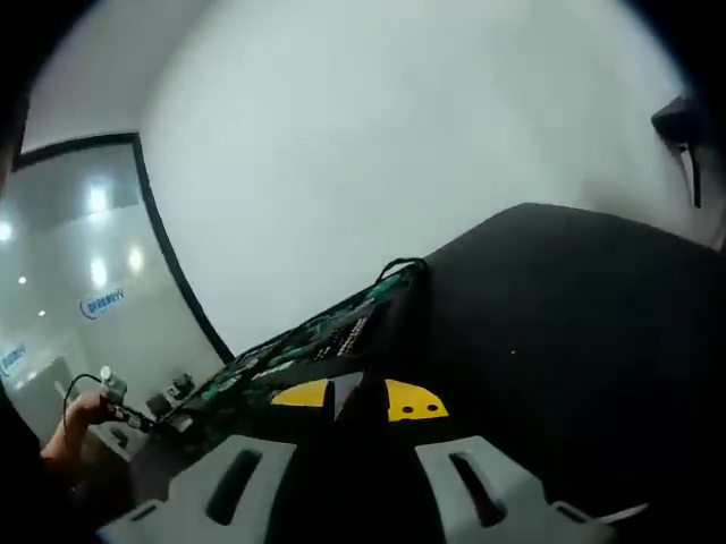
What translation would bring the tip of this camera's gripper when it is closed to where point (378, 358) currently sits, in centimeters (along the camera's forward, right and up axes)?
(1.9, -0.1, 0.0)

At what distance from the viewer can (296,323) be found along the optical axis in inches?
30.08

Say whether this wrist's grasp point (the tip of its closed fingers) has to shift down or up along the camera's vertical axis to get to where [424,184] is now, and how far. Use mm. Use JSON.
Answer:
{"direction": "up", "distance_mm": 257}

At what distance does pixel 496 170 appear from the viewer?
0.443 meters

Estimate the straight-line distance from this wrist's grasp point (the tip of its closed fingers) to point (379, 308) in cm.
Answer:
12.9

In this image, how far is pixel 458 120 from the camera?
1.413 feet

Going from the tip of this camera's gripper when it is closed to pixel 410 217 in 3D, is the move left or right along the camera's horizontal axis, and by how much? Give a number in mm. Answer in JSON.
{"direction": "right", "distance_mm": 102}

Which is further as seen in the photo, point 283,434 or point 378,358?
point 378,358

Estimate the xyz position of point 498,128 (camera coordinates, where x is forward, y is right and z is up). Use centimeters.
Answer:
(40.6, 31.0, 32.6)

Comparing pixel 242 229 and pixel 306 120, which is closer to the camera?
pixel 306 120

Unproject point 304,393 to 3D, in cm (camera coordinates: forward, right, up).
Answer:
(9.4, -2.5, -5.4)

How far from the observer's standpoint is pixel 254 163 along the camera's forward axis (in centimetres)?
62.8

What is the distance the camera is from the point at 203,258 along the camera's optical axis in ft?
2.738

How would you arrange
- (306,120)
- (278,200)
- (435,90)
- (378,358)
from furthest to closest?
(278,200) > (306,120) > (435,90) > (378,358)

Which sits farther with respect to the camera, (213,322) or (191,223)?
(213,322)

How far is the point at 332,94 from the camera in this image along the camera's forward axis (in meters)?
0.493

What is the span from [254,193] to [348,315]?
0.562 meters

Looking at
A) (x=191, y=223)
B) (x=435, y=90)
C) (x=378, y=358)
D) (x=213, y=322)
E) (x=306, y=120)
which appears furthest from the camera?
(x=213, y=322)

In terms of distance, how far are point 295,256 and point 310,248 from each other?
0.193 feet

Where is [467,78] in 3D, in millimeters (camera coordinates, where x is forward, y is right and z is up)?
(380, 248, 453)

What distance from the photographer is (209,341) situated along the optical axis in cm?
93.9

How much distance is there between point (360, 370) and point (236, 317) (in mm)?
894

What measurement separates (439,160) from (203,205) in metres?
0.831

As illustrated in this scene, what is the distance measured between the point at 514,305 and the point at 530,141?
1.577 feet

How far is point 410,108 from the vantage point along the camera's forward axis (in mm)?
454

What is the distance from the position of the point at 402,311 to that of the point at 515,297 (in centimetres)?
10.1

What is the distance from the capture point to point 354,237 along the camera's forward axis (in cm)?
60.6
